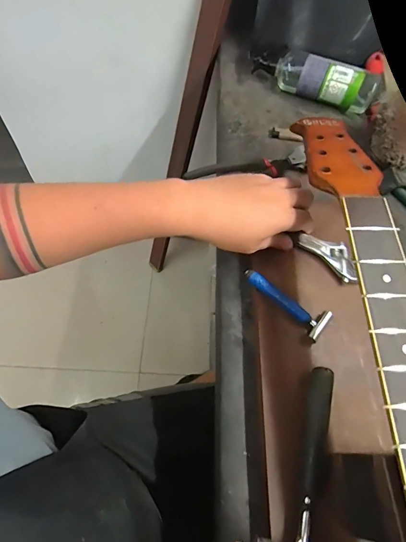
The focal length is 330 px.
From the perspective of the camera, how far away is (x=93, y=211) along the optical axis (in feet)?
1.114

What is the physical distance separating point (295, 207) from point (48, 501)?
34.9 cm

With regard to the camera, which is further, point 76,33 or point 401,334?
point 76,33

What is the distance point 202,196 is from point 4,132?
1472 mm

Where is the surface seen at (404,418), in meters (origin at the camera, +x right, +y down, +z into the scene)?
(0.147, 0.107, 0.243)

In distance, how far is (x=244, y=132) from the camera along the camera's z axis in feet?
1.879

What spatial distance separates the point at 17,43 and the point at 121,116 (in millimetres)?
327

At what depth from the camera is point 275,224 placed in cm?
37.0

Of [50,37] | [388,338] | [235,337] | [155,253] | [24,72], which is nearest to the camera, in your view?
[388,338]

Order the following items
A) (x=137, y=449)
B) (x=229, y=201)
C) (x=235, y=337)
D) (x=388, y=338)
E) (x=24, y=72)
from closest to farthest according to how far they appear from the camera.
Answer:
(x=388, y=338) → (x=229, y=201) → (x=235, y=337) → (x=137, y=449) → (x=24, y=72)

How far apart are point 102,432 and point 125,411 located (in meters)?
0.041

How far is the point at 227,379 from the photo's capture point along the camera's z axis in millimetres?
382

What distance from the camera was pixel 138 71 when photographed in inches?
37.32

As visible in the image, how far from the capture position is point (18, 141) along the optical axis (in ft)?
3.485

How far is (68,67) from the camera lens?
873mm

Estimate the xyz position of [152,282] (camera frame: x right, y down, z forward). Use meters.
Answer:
(-0.194, 0.045, 1.288)

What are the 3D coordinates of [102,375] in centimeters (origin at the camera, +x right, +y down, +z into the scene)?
(-33.5, 34.8, 111.0)

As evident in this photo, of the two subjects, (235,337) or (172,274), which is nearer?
(235,337)

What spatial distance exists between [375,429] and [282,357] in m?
0.111

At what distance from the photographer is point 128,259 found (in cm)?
127.8

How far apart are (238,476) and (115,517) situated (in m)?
0.130

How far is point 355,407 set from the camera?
1.138 ft
